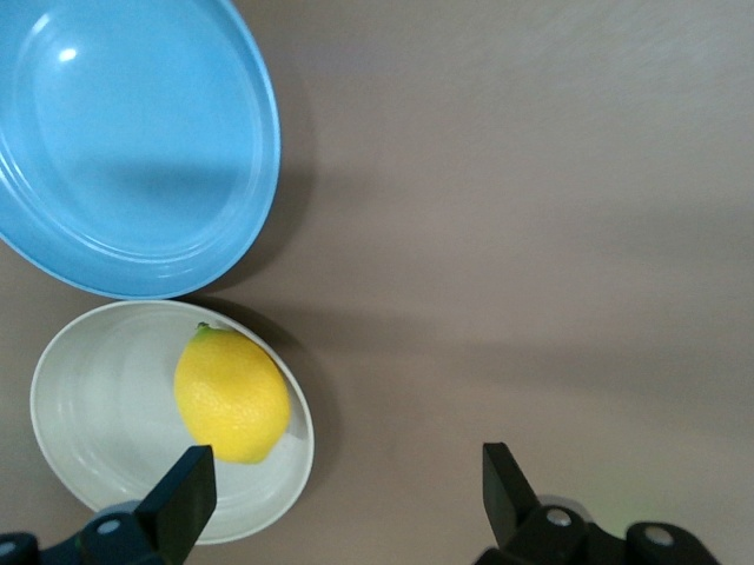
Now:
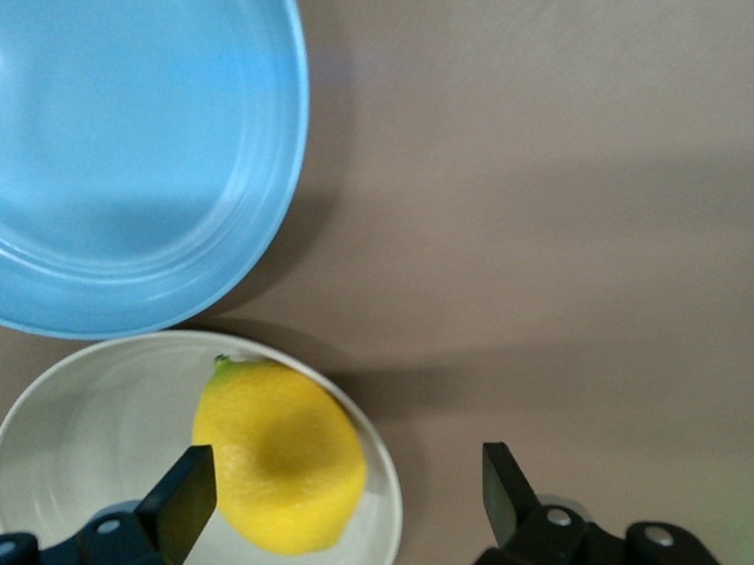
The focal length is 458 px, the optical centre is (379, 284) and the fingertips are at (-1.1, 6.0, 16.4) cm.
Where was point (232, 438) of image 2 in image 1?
[200, 377]
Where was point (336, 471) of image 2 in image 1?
[266, 412]
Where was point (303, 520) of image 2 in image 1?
[238, 438]
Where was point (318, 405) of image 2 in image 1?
[262, 365]
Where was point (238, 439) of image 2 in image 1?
[204, 379]
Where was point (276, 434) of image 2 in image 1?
[229, 380]
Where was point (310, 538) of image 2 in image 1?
[242, 452]
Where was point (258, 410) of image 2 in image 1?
[220, 362]
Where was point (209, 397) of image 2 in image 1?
[189, 349]
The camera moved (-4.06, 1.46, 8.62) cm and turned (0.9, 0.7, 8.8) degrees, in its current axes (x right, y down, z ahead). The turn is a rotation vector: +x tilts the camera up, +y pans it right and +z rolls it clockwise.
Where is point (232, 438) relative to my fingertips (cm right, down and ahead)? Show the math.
Same point in image 1: (200, 377)
Lens distortion: small
With the camera's turn undone = (200, 377) rotated by (-0.9, -0.7, -8.8) degrees = (210, 412)
Disparity in y = 412 - 438 = -26 px
Pixels from centre = 412 - 284 = 128 px
Depth = (focal length * move down - pixels from centre * move ahead) / disparity = (458 * 1.46 - 128 * 8.62) / (-26) = (668.68 - 1103.36) / (-26) = -434.68 / (-26) = 16.7 cm
Right of the camera = (x - centre x) * depth / focal length = (232 - 379) * 16.7 / 458 = -5.4 cm
Down from the camera = (y - centre y) * depth / focal length = (438 - 284) * 16.7 / 458 = 5.6 cm
From the fingertips = (right, down, depth) - fingertips = (-5.4, 5.6, 16.7) - (-1.1, 6.0, 16.4) = (-4.3, -0.4, 0.3) cm
Would the fingertips close on that exact spot? maybe
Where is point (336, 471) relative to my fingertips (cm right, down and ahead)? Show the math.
Same point in image 1: (266, 412)
Lens distortion: small
With the camera's turn undone = (266, 412) rotated by (-0.9, -0.7, -8.8) degrees = (281, 437)
Disparity in x = 281 - 336 = -55 px
Pixels from centre = 281 - 379 = -98 px
Depth = (focal length * move right - pixels from centre * move ahead) / disparity = (458 * (-4.06) - (-98) * 8.62) / (-55) = (-1859.48 - (-844.76)) / (-55) = -1014.72 / (-55) = 18.4 cm
Right of the camera = (x - centre x) * depth / focal length = (336 - 379) * 18.4 / 458 = -1.7 cm
Down from the camera = (y - centre y) * depth / focal length = (471 - 284) * 18.4 / 458 = 7.5 cm
From the fingertips = (right, down, depth) - fingertips = (-1.7, 7.5, 18.4) - (-1.1, 6.0, 16.4) = (-0.6, 1.5, 2.0) cm
Would the fingertips close on that exact spot? no
